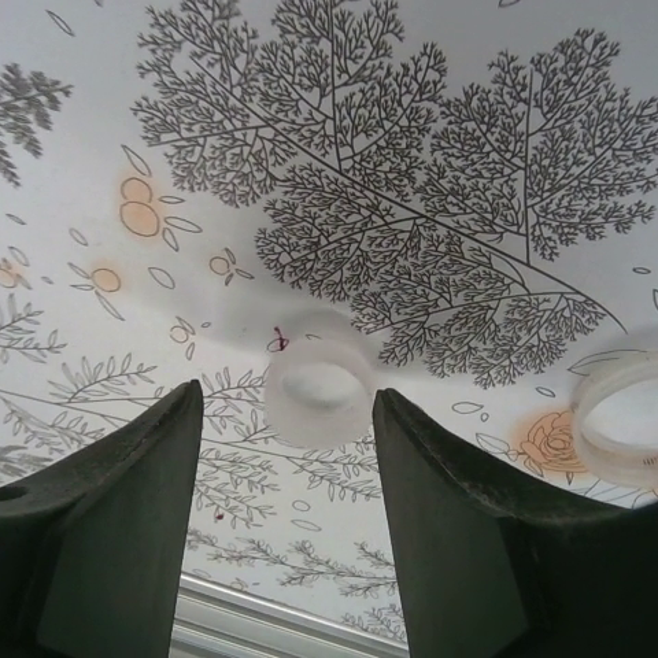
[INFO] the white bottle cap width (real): 33 mm.
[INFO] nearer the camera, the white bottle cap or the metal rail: The white bottle cap.
